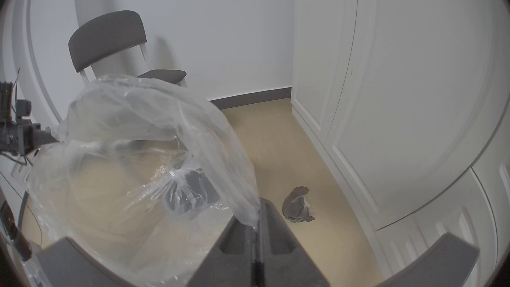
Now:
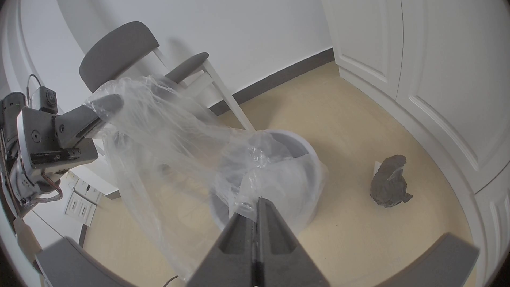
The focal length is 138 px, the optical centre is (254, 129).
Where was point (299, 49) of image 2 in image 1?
[265, 81]
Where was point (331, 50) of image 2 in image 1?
[290, 89]
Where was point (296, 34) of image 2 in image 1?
[267, 68]
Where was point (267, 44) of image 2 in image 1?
[240, 69]
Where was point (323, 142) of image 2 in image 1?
[259, 163]
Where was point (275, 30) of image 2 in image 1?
[250, 59]
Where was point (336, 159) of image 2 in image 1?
[265, 179]
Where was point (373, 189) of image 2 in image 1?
[283, 206]
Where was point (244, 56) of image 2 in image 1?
[217, 73]
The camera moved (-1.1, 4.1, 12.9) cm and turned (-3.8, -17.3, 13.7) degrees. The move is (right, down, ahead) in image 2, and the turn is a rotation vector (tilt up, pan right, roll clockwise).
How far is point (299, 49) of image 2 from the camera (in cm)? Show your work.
Same point in image 1: (265, 81)
Lens distortion: too large to triangulate
Estimated depth ≈ 76.1 cm
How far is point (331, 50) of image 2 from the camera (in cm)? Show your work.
Same point in image 1: (290, 89)
Lens distortion: too large to triangulate
Estimated depth ≈ 76.8 cm
